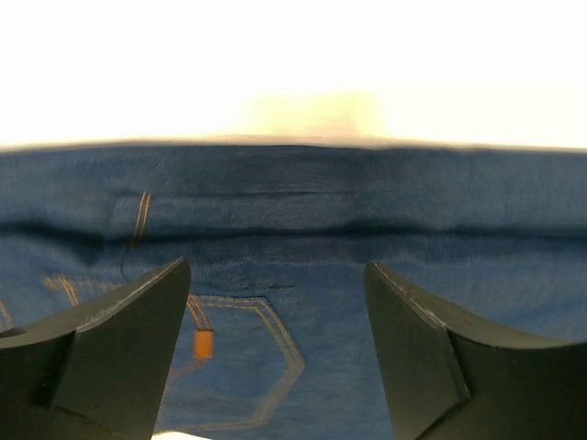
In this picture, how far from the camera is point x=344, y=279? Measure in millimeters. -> Somewhere near 224 millimeters.
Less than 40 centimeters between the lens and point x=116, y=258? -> yes
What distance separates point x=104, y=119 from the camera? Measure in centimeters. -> I'd say 17.3 centimeters.
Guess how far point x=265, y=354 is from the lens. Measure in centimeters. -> Approximately 25.7 centimeters.
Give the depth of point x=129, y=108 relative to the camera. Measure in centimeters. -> I'd say 17.0 centimeters.
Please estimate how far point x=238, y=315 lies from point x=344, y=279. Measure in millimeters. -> My estimate is 73 millimeters.
